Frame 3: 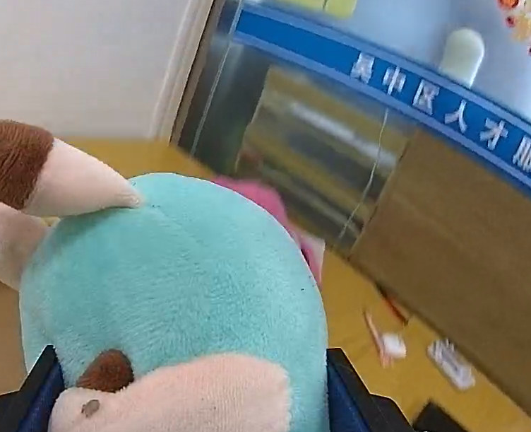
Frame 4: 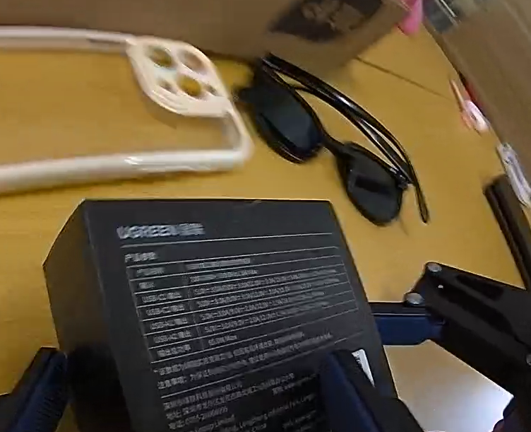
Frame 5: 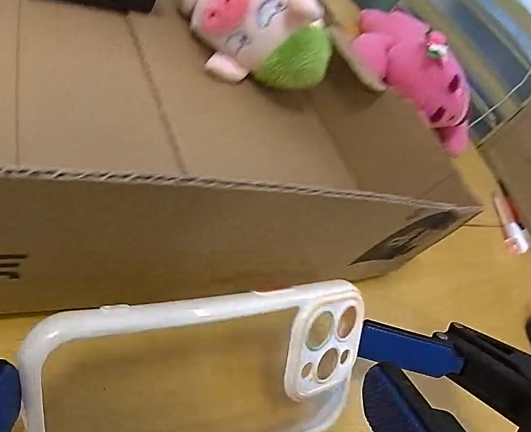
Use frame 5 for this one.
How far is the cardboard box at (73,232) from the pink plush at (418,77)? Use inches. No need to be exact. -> 21in
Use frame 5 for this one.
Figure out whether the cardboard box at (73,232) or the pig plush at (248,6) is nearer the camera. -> the cardboard box
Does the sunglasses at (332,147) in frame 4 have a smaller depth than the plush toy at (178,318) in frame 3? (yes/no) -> no
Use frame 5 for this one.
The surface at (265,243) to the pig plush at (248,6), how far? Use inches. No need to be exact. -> 8in
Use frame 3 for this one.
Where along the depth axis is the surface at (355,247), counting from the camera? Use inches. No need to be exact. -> 38in
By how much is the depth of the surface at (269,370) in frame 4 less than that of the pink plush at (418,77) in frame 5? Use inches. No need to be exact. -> 17in
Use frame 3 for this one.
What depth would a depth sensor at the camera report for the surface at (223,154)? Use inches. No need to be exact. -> 47in
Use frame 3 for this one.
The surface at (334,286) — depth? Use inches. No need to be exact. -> 32in
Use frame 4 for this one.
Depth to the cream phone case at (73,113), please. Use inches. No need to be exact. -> 6in
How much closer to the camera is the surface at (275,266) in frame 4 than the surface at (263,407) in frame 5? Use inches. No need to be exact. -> 2in
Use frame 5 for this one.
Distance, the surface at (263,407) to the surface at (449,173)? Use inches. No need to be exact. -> 8in
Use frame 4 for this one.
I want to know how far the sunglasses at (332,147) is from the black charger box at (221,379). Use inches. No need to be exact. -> 8in
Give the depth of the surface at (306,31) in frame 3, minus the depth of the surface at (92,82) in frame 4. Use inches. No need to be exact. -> 32in
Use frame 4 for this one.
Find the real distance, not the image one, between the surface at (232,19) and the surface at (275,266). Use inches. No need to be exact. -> 6in
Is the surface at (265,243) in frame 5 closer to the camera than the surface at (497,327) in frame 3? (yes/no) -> yes
